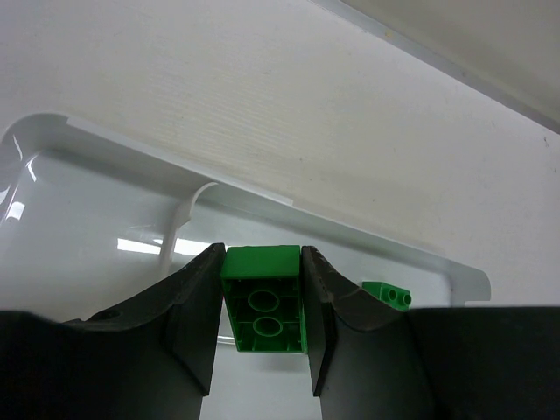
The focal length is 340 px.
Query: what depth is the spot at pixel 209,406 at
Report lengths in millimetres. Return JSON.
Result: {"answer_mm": 191}
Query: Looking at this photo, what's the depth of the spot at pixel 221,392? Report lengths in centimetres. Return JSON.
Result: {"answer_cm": 19.6}
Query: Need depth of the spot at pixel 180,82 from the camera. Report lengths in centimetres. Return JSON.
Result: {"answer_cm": 21.8}
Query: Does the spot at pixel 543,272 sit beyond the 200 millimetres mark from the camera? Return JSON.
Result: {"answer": true}
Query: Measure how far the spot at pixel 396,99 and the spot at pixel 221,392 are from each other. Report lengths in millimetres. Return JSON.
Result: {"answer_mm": 286}
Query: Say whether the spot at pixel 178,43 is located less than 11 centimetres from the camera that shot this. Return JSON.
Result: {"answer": false}
